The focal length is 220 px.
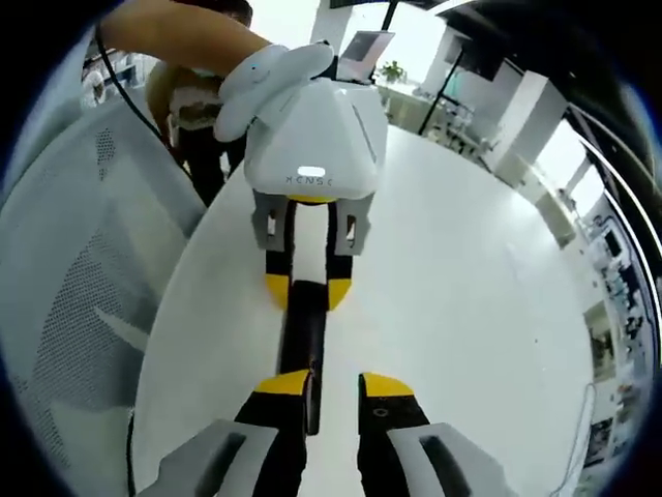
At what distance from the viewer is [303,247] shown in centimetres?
26.8

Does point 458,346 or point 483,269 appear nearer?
point 458,346

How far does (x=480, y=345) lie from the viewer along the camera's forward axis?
246 mm

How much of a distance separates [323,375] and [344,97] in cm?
21.5

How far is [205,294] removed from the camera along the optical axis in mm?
207

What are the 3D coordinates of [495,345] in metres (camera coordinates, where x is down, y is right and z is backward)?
(0.120, 0.250, -0.251)

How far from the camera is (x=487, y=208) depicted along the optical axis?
0.469 m

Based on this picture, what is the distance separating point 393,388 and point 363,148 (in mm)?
109

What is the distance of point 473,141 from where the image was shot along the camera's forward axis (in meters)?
2.119

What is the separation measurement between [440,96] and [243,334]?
199.3 centimetres

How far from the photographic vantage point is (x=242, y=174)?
31.9 centimetres

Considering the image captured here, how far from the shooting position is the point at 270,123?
0.072 metres

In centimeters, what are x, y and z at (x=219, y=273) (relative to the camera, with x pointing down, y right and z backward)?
(0.8, -12.7, -22.4)

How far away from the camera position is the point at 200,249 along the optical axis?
233mm

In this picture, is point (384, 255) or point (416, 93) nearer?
point (384, 255)

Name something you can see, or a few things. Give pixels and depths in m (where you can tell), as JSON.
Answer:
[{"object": "mesh chair", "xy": [72, 311]}, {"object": "table", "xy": [487, 311], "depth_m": 0.281}]

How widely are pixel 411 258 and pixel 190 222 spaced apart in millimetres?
315

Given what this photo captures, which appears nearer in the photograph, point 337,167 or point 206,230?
point 337,167
